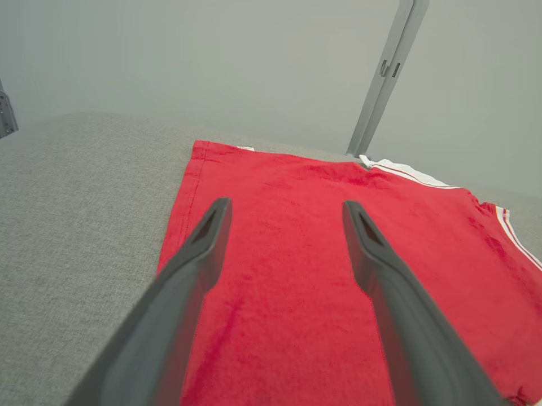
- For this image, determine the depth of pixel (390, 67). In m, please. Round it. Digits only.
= 0.66
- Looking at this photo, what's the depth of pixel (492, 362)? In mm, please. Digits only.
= 191
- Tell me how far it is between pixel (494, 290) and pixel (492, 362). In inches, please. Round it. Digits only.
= 3
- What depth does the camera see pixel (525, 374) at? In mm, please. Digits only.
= 186
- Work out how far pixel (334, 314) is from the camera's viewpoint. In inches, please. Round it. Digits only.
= 8
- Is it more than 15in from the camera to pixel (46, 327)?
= no
